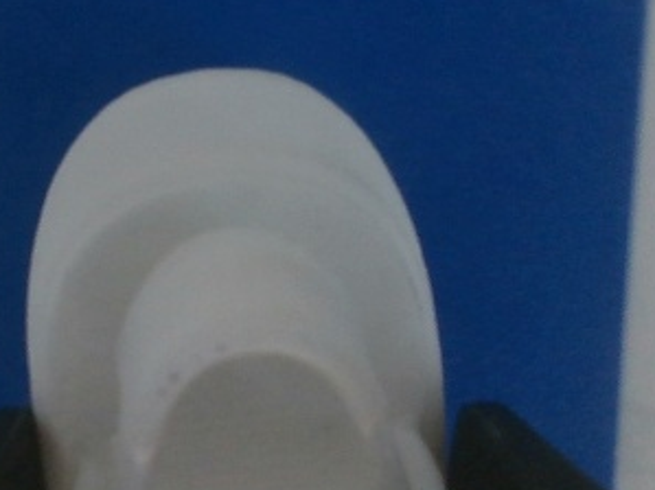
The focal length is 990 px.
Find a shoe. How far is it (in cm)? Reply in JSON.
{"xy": [235, 309], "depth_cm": 14.9}
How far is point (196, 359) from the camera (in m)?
0.15
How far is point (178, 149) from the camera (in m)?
0.16
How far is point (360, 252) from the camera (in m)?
0.15
